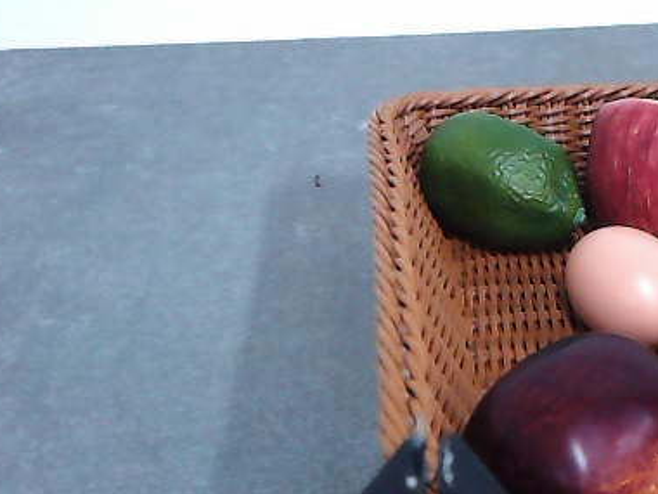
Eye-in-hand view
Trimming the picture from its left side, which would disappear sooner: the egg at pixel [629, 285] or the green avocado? The green avocado
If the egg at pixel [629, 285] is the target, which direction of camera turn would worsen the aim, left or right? Left
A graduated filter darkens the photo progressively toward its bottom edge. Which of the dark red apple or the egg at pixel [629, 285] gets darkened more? The dark red apple
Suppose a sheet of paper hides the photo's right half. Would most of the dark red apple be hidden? Yes
